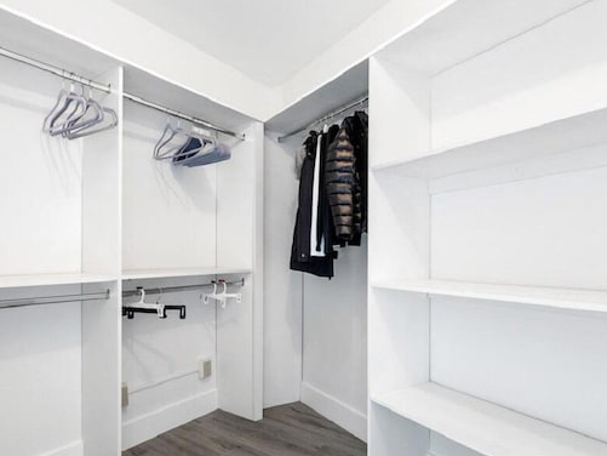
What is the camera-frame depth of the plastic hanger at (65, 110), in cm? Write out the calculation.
Edges: (77, 85), (49, 134)
Physical span across the line of sight: about 26.6 cm
Apparent span = sqrt((77 - 49)^2 + (134 - 85)^2) = 56 px
Focal length: about 360 px
Distance from the camera = focal length * physical span / apparent span = 360 * 26.6 / 56 = 171.0 cm
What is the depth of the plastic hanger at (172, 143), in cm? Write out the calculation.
Edges: (177, 122), (157, 160)
Physical span across the line of sight: about 26.7 cm
Apparent span = sqrt((177 - 157)^2 + (160 - 122)^2) = 43 px
Distance from the camera = focal length * physical span / apparent span = 360 * 26.7 / 43 = 223.5 cm
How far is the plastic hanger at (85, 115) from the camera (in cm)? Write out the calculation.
Edges: (91, 91), (63, 137)
Physical span across the line of sight: about 23.9 cm
Apparent span = sqrt((91 - 63)^2 + (137 - 91)^2) = 54 px
Distance from the camera = focal length * physical span / apparent span = 360 * 23.9 / 54 = 159.3 cm
